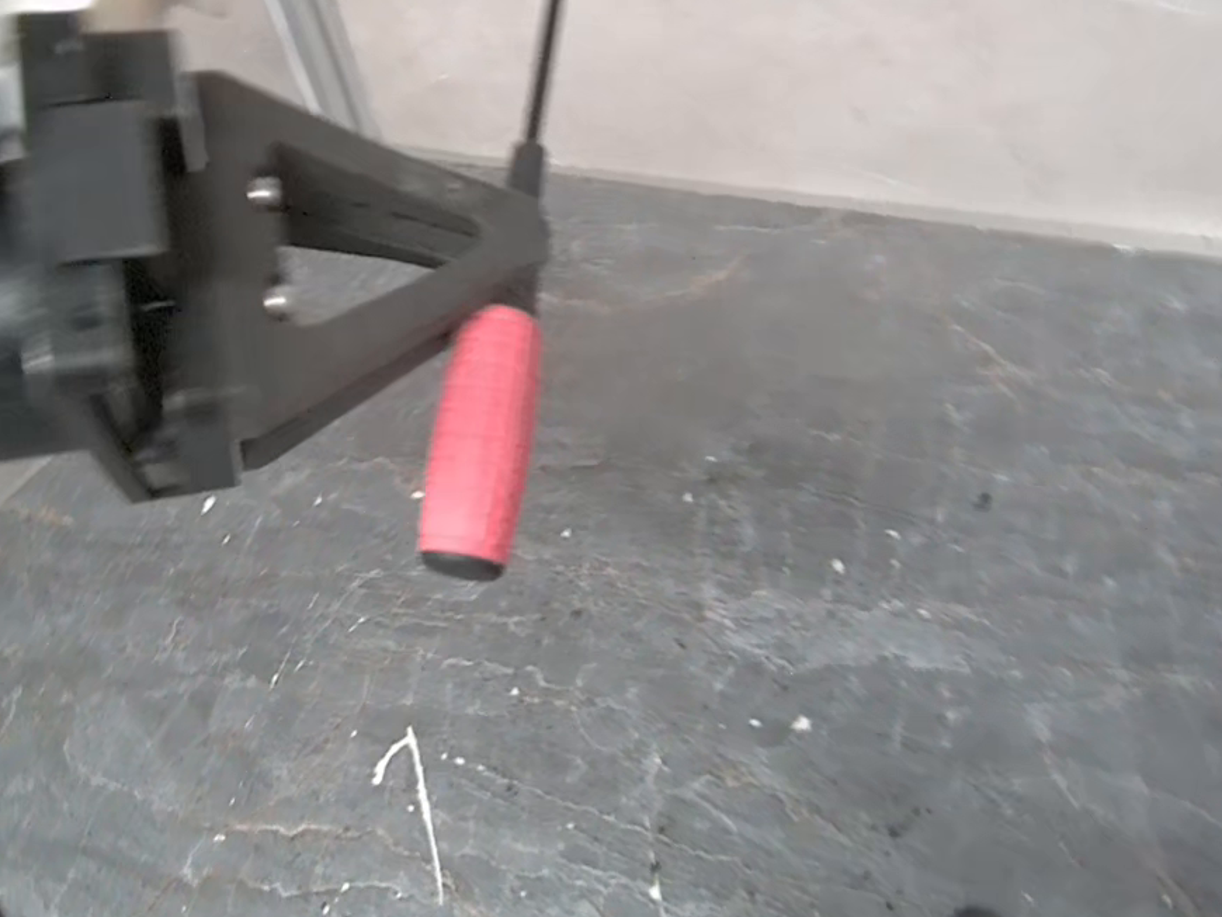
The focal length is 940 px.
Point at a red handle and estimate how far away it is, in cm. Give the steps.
Position in the image: (485, 427)
Endpoints: (458, 576), (506, 306)
Size in pixels = √((506 − 458)² + (576 − 306)²) = 274 px
Real size ≈ 5.3 cm
Distance = focal length × real size ÷ size in pixels = 940 × 5.3 ÷ 274 = 18.2 cm
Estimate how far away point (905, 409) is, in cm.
42.9
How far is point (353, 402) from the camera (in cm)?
18.7
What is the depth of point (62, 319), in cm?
14.9
